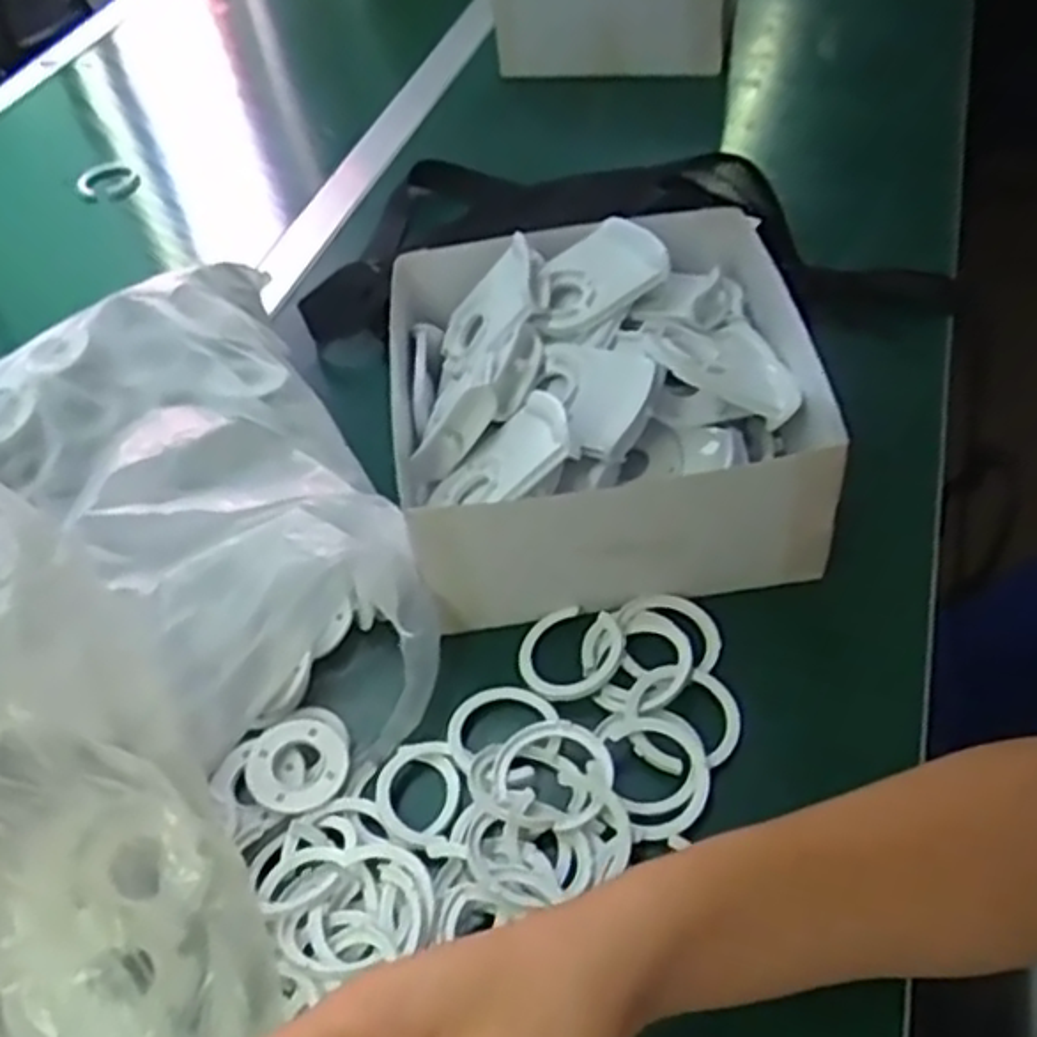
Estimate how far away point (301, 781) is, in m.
0.44
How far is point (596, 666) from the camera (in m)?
0.47
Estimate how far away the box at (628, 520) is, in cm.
52.6
